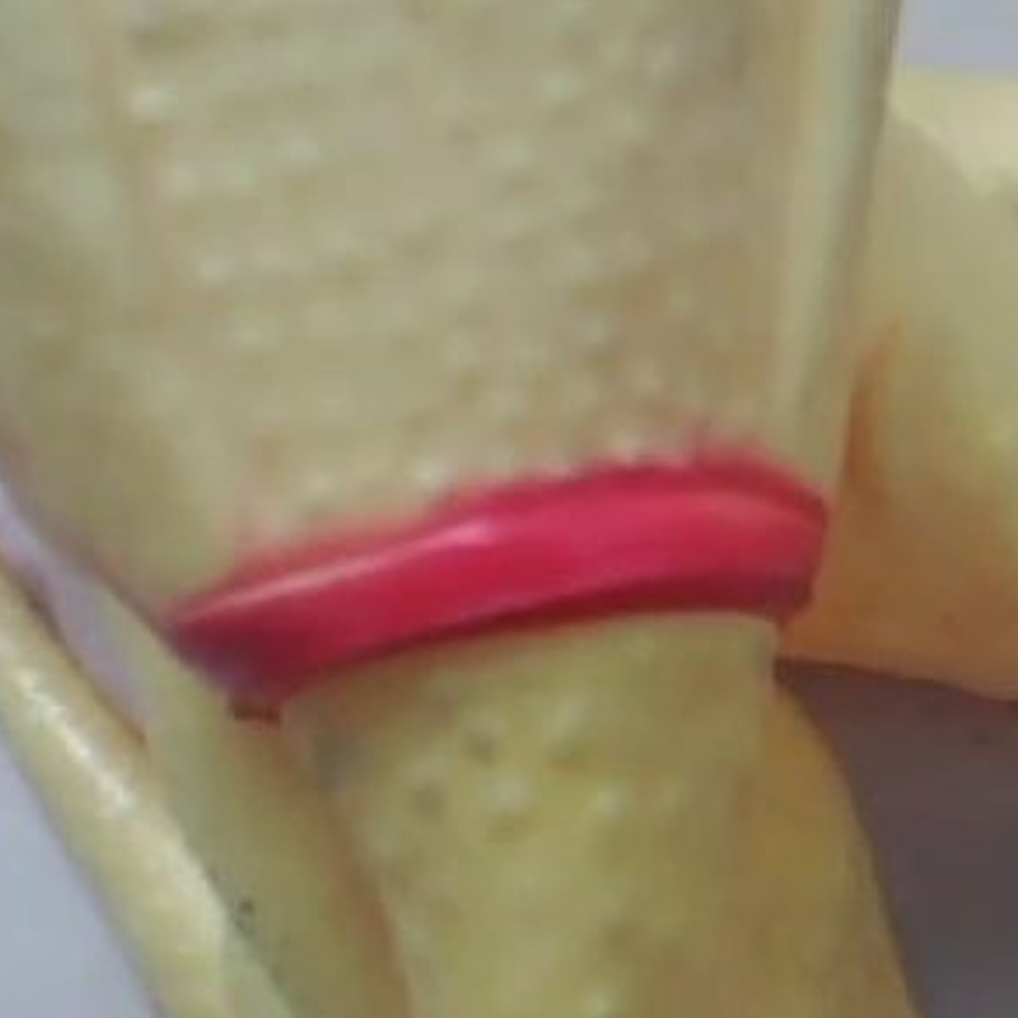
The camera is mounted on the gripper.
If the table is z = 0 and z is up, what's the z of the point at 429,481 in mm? 130 millimeters
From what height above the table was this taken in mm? 235 millimeters
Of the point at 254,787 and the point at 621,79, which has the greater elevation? the point at 621,79
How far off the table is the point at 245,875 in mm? 77 millimeters
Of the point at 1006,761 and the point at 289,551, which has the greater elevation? the point at 289,551
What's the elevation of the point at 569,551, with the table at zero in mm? 128 millimeters
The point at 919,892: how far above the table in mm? 0 millimeters
